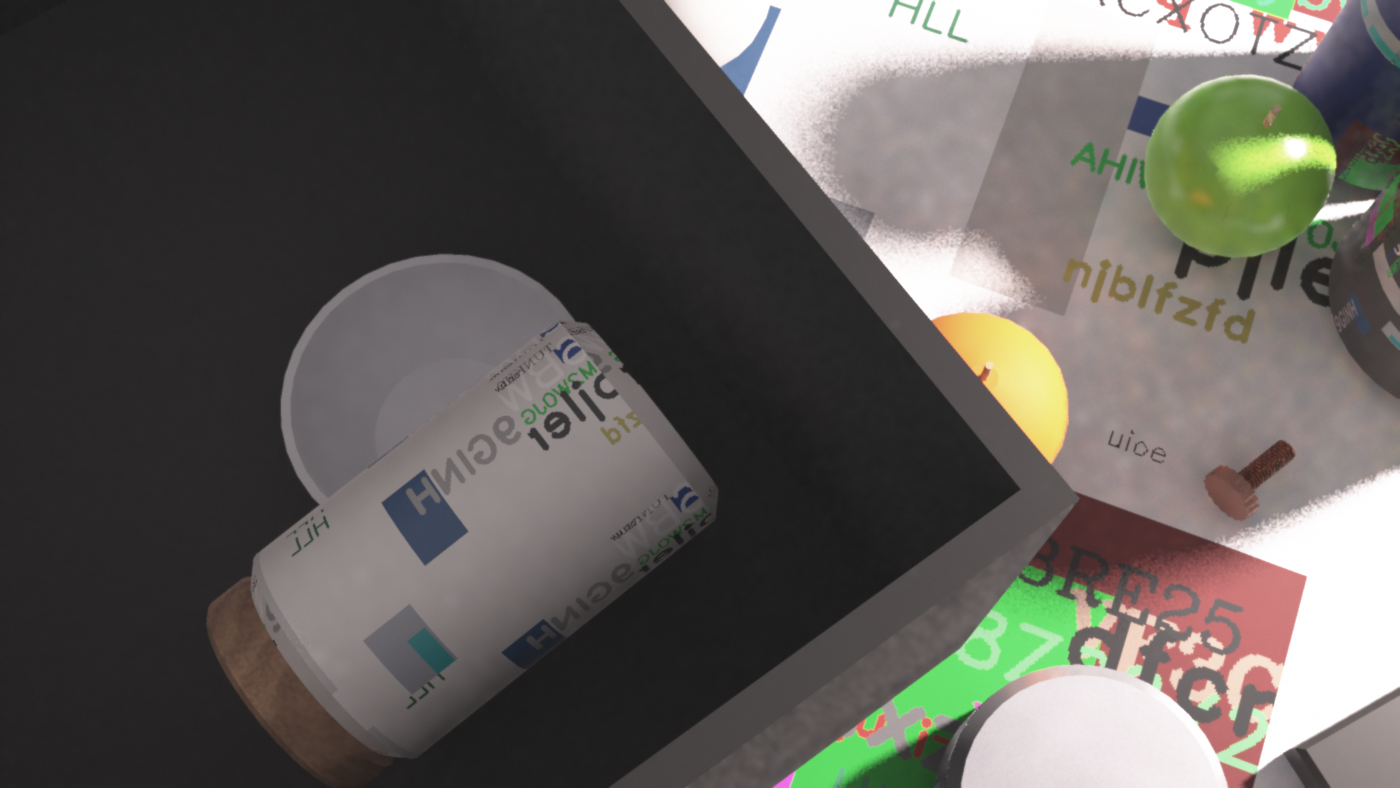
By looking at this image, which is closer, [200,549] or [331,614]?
[331,614]

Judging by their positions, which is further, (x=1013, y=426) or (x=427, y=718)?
(x=427, y=718)

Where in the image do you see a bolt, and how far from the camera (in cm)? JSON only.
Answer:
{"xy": [1244, 482], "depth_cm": 51.4}

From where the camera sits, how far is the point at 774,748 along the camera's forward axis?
0.387 metres

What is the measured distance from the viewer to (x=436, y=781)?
1.623ft

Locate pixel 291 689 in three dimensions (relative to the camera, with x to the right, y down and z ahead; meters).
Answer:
(-0.107, 0.077, 0.409)

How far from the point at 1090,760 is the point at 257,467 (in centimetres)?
28.6

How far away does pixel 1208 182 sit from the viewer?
20.44 inches

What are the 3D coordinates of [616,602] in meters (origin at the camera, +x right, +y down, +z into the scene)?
(-0.027, 0.068, 0.515)

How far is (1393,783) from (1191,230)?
189 mm

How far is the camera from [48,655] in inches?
20.02

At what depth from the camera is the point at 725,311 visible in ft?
1.592

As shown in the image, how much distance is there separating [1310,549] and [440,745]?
0.294 m

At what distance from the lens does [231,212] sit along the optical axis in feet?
1.853

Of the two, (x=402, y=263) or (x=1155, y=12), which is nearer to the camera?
(x=402, y=263)

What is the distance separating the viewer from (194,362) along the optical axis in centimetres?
54.4

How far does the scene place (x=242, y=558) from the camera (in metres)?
0.520

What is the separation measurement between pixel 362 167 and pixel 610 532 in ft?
0.716
